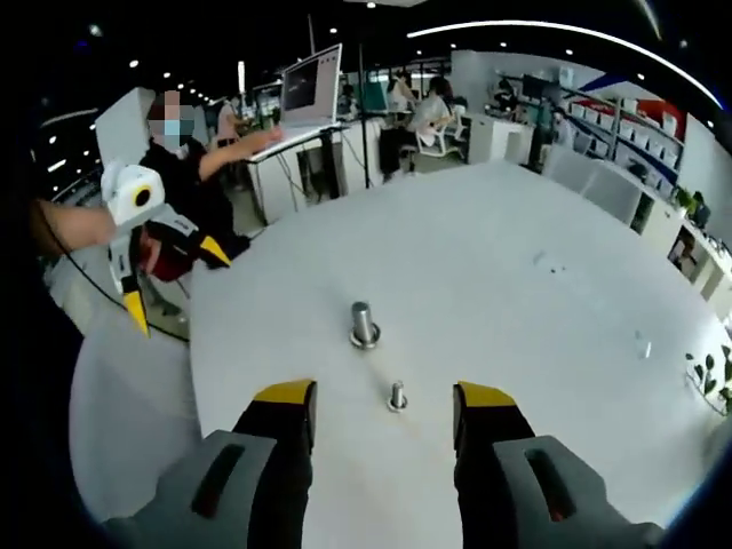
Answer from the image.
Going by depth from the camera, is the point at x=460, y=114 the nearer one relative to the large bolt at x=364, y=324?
no
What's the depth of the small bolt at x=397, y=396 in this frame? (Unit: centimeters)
20.9 centimeters
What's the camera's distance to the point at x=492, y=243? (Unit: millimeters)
426 millimeters
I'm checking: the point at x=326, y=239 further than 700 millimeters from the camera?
no
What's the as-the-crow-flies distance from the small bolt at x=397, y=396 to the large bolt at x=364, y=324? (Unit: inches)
3.3 inches
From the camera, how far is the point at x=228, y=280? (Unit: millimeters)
393 millimeters
